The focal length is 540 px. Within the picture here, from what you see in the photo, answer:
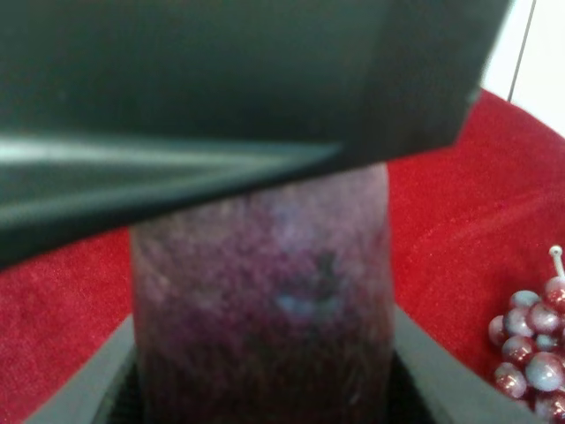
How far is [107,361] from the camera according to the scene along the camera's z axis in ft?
0.310

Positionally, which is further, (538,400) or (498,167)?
(498,167)

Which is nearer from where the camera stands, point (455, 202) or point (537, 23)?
point (455, 202)

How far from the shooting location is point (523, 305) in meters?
0.305

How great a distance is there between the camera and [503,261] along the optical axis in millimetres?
369

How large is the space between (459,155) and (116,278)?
282mm

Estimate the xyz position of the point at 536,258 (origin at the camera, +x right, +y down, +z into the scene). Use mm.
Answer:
(168, 23, 368)

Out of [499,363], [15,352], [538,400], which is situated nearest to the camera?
[538,400]

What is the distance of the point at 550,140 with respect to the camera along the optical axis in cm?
43.5

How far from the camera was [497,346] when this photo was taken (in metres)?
0.325

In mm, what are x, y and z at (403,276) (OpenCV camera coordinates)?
(80, 36, 371)

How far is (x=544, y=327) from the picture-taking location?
0.949ft

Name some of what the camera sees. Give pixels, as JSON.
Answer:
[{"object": "eggplant", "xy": [265, 291]}]

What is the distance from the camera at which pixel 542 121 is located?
0.454 meters

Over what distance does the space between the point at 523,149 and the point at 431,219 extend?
0.340 feet

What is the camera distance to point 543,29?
45.4 cm

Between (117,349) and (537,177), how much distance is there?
38.7 centimetres

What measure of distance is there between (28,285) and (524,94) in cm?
43.2
